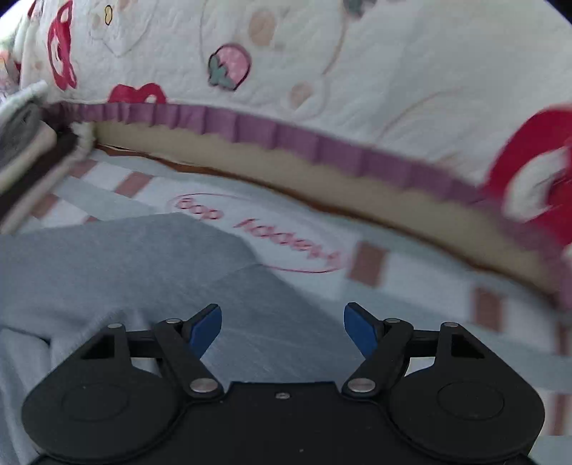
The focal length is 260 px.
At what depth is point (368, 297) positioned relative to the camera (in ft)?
0.972

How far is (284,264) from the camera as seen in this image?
328 mm

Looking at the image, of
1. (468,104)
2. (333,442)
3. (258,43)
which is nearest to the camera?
(333,442)

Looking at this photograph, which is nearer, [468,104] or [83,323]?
[468,104]

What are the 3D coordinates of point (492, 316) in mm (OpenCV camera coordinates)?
(280, 89, 263)

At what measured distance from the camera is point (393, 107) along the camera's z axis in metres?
0.238

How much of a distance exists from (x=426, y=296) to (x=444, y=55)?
27.5cm

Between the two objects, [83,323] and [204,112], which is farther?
[204,112]

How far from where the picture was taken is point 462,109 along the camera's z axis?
20.0cm

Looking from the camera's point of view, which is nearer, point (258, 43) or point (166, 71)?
point (258, 43)

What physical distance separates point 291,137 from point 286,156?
0.032 m

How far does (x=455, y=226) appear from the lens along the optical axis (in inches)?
12.10

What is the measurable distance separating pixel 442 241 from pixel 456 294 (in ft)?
0.273

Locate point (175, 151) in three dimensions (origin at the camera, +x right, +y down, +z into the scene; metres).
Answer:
(-0.192, -0.177, 0.435)

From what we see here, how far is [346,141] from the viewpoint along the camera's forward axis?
11.63 inches

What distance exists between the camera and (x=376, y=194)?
0.335m

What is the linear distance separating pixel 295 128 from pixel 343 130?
0.064m

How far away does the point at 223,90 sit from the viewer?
1.017 feet

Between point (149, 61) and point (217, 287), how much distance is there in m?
0.362

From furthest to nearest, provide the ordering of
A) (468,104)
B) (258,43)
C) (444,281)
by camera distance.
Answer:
(444,281)
(258,43)
(468,104)

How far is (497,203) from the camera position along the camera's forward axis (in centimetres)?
24.1

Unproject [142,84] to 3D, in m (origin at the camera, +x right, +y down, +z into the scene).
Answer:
(-0.232, -0.276, 0.340)

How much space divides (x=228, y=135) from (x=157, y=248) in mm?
192
